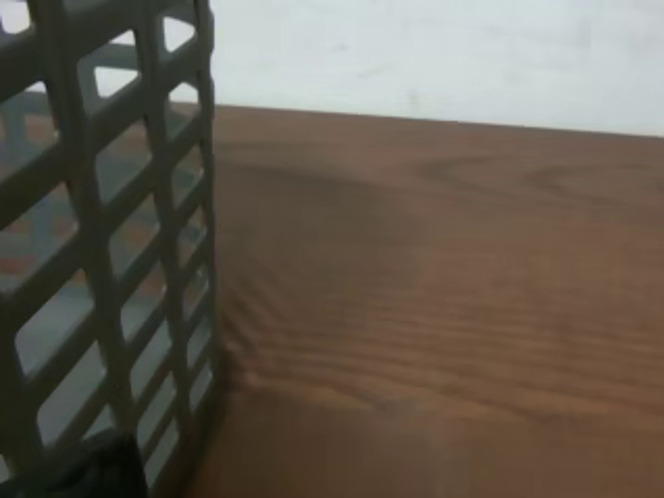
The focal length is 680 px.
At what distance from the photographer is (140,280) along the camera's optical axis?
204 millimetres

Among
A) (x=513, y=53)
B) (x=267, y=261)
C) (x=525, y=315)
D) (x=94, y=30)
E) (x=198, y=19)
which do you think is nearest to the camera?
(x=94, y=30)

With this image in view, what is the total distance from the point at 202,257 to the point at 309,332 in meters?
0.12

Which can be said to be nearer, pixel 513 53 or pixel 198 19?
pixel 198 19

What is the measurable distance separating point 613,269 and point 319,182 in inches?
8.46

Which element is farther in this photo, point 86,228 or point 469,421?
point 469,421

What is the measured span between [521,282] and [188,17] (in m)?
0.25

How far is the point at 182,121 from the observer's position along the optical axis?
0.713ft

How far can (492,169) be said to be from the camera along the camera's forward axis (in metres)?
0.51

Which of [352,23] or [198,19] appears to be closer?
[198,19]

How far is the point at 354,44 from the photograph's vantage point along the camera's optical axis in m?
0.57

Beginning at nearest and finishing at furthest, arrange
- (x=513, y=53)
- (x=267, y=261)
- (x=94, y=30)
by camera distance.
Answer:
(x=94, y=30)
(x=267, y=261)
(x=513, y=53)

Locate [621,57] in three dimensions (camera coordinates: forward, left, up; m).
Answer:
(0.525, -0.239, 0.160)

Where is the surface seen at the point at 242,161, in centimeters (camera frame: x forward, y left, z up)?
(52.6, 6.4, 6.6)

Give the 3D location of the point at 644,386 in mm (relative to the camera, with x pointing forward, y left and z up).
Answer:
(315, -154, -69)

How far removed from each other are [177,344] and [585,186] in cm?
35.2

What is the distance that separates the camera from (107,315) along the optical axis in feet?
0.62

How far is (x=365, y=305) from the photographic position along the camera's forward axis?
1.242 ft

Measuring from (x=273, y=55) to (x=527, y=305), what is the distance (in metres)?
0.34

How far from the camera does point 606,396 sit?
1.023ft

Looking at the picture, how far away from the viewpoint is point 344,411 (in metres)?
0.32

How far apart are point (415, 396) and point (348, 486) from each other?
2.24 inches

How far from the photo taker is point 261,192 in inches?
19.12
